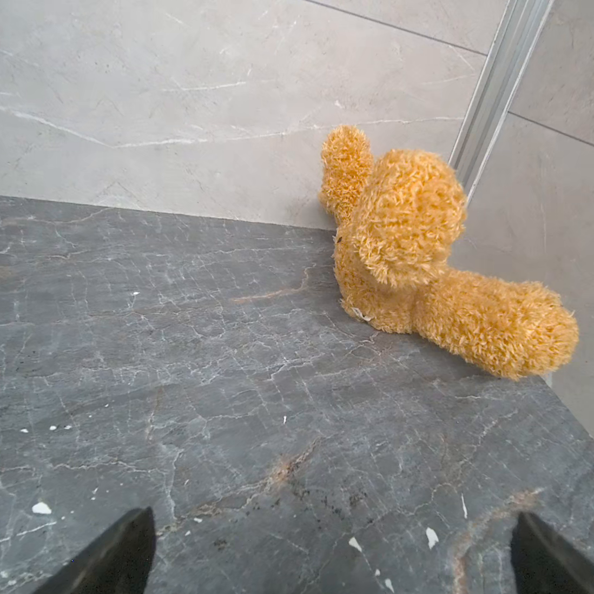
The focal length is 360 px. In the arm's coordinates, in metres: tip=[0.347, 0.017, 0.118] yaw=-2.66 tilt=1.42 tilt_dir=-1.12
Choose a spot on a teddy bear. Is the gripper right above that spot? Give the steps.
Teddy bear: pixel (404, 242)
Going straight down, the gripper lands: below the image
Offset right in the image ≈ 0.034 m
Offset up in the image ≈ 0.145 m
Image right, in the arm's axes = (cos(yaw), sin(yaw)) = (cos(-2.66), sin(-2.66)) = (-0.886, -0.463)
Image up, in the arm's axes = (-sin(yaw), cos(yaw)) = (0.463, -0.886)
Move = offset right · image right + offset up · image up = 0.034 · (-0.886, -0.463) + 0.145 · (0.463, -0.886) = (0.037, -0.144) m
Goal = tip + move = (0.347, 0.017) + (0.037, -0.144) = (0.384, -0.127) m
Distance to move = √(0.037² + (-0.144)²) = 0.149 m
Lined up (within 0.02 m)? 0.149 ≥ 0.02, so no
